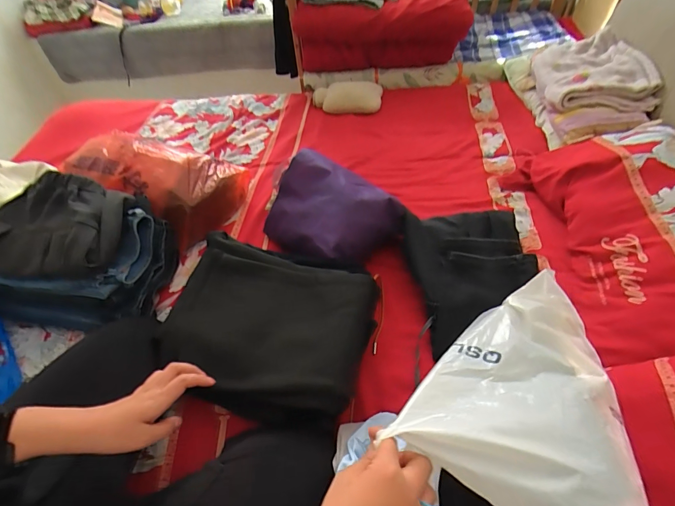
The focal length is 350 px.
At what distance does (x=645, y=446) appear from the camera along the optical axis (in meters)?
0.483

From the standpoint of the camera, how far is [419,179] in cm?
98.2

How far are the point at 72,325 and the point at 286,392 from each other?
506mm

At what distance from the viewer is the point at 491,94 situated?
1.181 metres

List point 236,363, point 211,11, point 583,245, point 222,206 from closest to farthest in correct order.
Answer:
point 236,363 < point 583,245 < point 222,206 < point 211,11

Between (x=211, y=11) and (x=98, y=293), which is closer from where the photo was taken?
(x=98, y=293)

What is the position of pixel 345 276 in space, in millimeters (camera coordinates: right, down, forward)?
(14, 43, 631)

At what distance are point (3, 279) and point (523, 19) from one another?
6.303ft

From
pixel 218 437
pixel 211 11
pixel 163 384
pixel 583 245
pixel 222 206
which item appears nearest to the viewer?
pixel 163 384

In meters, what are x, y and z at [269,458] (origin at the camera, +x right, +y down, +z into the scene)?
(-0.094, 0.284, 0.470)

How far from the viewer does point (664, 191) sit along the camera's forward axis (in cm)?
71.0

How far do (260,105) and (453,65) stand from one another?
0.697m

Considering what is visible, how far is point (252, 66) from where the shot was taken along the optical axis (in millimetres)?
1825

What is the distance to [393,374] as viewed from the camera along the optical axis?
0.652 metres

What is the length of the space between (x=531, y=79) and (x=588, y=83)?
9.78 inches

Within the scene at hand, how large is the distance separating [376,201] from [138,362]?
539mm

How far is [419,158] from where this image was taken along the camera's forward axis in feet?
3.402

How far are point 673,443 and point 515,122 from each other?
0.917 metres

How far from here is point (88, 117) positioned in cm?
104.8

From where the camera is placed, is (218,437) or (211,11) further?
(211,11)

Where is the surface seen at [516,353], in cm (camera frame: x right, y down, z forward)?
(21.3, 12.1, 42.2)

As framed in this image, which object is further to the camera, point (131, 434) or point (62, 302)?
point (62, 302)

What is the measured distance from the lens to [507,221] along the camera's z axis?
78.5 cm
